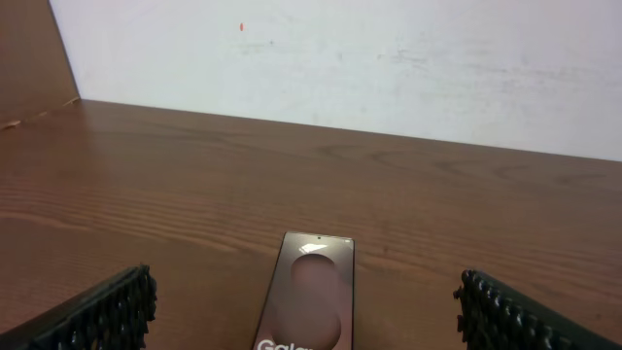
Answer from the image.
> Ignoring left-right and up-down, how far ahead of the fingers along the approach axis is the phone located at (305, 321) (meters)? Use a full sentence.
Projected onto the approach axis, the distance from the fingertips to the phone located at (305, 321) comes to 0.113 m.
